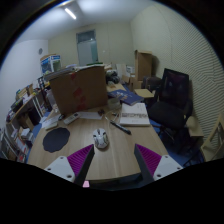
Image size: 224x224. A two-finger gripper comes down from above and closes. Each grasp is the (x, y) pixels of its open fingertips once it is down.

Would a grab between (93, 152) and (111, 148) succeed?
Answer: No

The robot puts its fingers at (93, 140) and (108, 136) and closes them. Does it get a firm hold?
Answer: Yes

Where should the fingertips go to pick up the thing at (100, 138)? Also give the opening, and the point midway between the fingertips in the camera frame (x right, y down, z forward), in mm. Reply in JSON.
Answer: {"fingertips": [[92, 140], [109, 137]], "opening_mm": 89, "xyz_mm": [-56, 135, 415]}

